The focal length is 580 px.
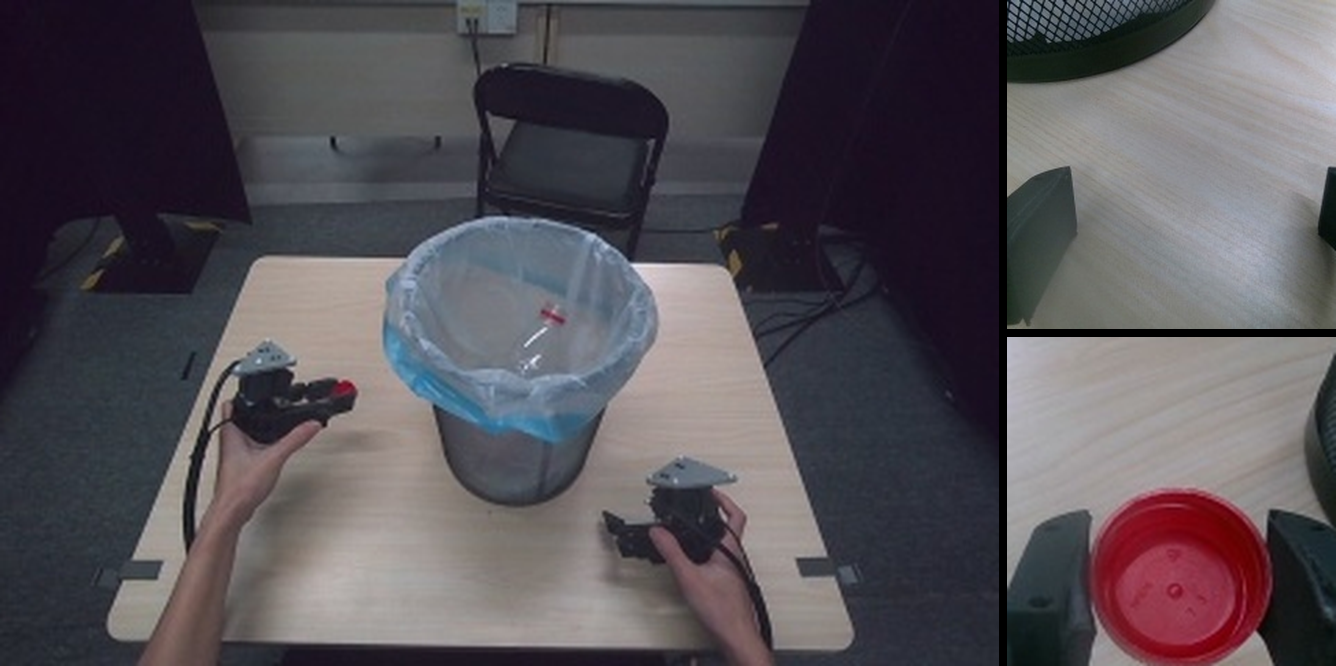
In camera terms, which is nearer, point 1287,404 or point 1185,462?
point 1185,462

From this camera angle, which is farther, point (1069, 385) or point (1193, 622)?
point (1069, 385)

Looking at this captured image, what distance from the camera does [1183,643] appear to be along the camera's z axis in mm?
89

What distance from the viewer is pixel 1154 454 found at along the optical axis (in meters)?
0.245

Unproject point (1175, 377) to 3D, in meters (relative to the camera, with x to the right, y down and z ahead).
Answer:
(0.001, -0.060, 0.284)

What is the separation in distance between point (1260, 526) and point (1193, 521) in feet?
0.463

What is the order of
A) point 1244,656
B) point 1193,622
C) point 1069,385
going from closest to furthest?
point 1193,622 < point 1244,656 < point 1069,385

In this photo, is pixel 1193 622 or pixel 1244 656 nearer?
pixel 1193 622

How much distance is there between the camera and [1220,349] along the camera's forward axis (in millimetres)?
311

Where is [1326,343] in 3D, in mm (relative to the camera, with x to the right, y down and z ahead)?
(87, -90, 339)

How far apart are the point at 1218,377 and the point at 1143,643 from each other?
0.729 feet

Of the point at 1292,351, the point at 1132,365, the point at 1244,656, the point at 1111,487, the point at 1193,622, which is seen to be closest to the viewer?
the point at 1193,622

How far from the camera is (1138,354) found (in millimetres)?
291

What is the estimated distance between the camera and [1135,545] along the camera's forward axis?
9.5 centimetres

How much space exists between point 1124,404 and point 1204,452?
4.3 centimetres

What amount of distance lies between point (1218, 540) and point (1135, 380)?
192 millimetres

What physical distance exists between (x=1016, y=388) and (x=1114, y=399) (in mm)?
44

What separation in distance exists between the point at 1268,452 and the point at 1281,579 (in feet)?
0.573

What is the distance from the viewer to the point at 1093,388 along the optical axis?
0.871 feet

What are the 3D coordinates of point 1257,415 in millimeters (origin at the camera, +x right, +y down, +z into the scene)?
(40, -41, 279)

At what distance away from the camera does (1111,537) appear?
0.093 meters

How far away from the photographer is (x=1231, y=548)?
3.79 inches

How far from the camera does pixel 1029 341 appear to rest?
27.9 cm
